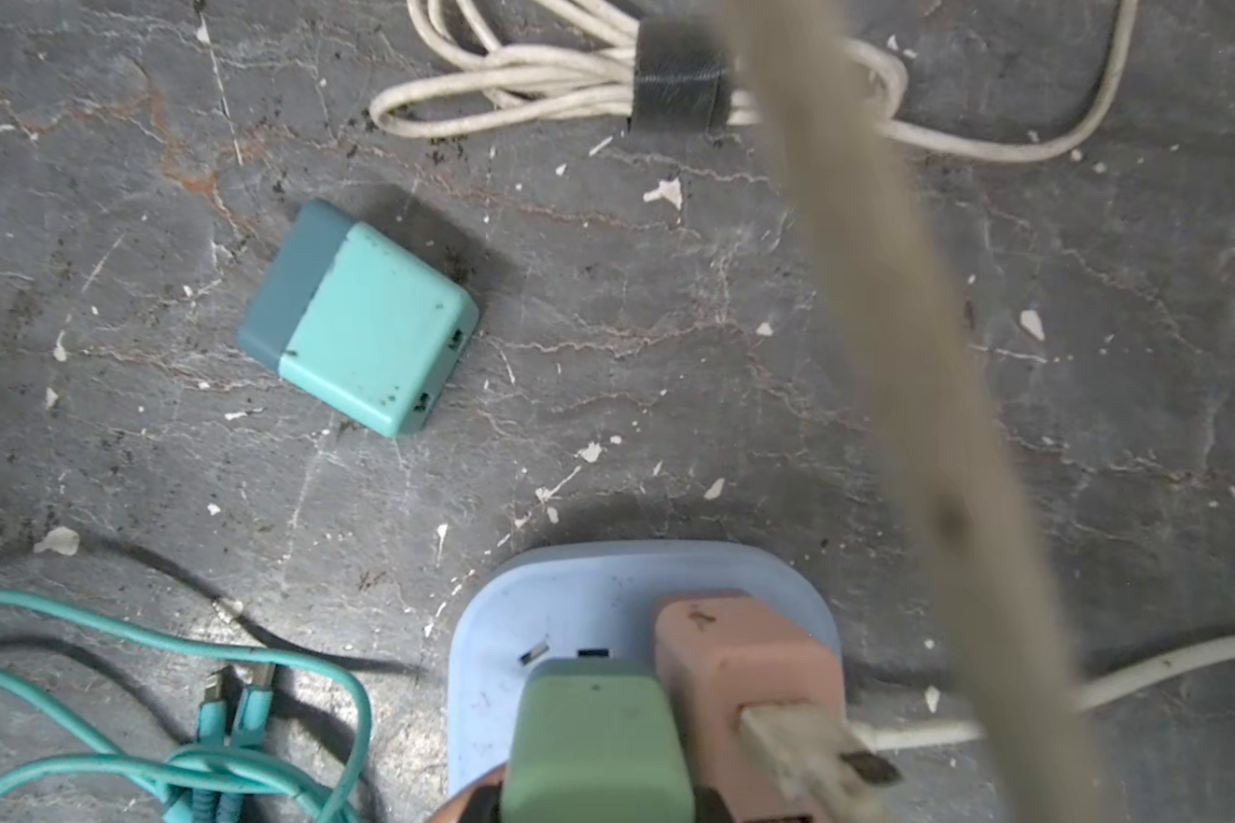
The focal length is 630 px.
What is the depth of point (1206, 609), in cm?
18.4
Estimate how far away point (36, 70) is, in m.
0.177
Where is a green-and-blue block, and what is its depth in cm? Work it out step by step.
Pixel: (357, 324)
Edge pixels: (318, 396), (400, 247)
Size in pixels = √((400 − 318)² + (396 − 247)²) = 170 px
Actual size ≈ 4.0 cm
Depth = focal length × actual size ÷ size in pixels = 630 × 4.0 ÷ 170 = 14.8 cm
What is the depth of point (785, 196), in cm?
18.0
